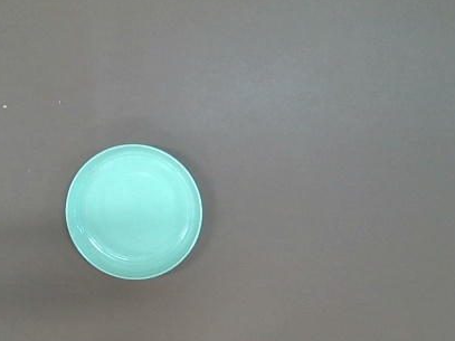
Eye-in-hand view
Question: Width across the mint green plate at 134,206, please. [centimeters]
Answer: 19.7

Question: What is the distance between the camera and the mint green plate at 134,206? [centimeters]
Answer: 64.7

